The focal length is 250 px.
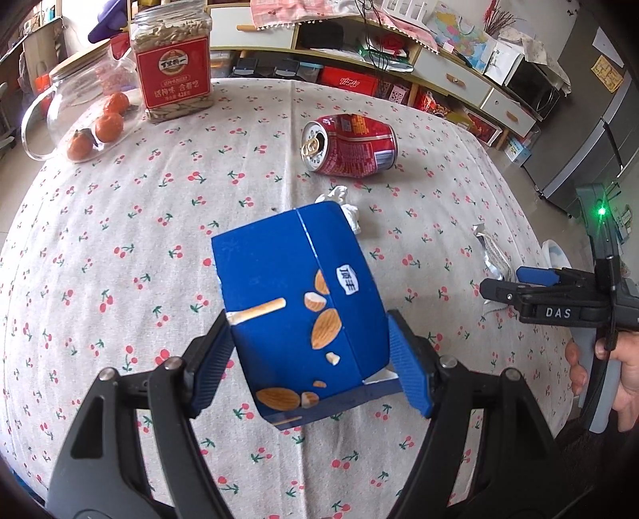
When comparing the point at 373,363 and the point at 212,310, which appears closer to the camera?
the point at 373,363

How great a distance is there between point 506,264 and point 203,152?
31.7 cm

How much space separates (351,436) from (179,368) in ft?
0.386

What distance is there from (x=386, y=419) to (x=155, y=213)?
0.230 metres

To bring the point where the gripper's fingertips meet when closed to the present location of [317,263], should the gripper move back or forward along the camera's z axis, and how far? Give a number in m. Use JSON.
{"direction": "back", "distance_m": 0.022}

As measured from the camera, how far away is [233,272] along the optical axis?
0.107 m

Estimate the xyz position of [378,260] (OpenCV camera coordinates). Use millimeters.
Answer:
(55, 8, 191)

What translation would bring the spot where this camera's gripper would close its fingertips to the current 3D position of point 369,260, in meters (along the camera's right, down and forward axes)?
(0.047, -0.027, 0.059)

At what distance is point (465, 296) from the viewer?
19.0 centimetres

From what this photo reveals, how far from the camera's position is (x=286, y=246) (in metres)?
0.112

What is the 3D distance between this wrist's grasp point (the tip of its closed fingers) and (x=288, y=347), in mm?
37

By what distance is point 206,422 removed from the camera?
109 mm

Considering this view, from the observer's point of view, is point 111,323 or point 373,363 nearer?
point 373,363

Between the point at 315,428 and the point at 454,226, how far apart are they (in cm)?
22.9

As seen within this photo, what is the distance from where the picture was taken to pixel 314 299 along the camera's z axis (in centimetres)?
10.3

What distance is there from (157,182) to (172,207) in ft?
0.123

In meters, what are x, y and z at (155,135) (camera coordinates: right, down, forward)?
(-0.172, -0.129, 0.212)

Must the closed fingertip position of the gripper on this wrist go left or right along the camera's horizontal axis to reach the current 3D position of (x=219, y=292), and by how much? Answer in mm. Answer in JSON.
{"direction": "left", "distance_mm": 58}

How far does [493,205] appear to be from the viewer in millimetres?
272

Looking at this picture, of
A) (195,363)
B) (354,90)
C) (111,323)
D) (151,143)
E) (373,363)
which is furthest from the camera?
(354,90)

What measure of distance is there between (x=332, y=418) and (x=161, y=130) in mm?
316

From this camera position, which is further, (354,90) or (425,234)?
(354,90)

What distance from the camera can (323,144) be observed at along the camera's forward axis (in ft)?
0.640

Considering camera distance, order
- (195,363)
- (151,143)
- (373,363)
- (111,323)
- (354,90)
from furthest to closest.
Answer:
(354,90) > (151,143) > (111,323) > (373,363) > (195,363)

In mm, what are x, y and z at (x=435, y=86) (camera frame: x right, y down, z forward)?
(616, -806, 888)

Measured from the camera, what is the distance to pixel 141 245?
0.154m

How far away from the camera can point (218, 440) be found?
105 millimetres
